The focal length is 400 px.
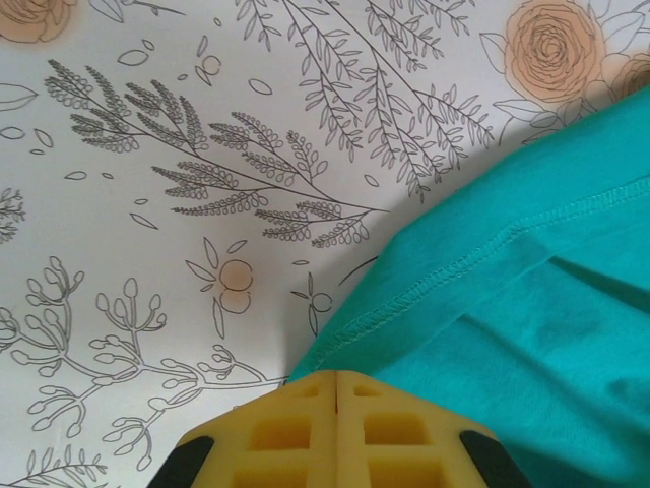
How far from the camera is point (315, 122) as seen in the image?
5.14 inches

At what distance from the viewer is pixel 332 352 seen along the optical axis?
0.396 feet

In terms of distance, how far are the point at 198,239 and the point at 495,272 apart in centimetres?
9.6

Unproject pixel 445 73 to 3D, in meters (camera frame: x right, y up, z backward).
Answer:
(0.041, 0.059, -0.137)

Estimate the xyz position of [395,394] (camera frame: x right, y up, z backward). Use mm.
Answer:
(13, -29, -77)

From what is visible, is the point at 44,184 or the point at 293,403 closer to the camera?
the point at 293,403

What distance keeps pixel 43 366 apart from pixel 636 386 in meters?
0.20

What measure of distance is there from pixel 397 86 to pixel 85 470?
0.523ft

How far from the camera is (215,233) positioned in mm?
127

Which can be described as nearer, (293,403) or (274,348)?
(293,403)

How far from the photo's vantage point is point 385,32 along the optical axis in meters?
0.13

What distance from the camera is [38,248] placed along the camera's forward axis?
119 millimetres

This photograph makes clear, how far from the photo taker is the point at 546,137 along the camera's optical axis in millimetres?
134

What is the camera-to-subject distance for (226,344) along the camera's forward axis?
128 mm

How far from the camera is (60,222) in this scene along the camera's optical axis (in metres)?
0.12

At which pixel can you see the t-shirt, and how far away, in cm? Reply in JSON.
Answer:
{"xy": [528, 305], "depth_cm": 13.5}

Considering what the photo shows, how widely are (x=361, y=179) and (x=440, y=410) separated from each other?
8.1 cm

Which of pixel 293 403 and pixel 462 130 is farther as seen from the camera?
pixel 462 130
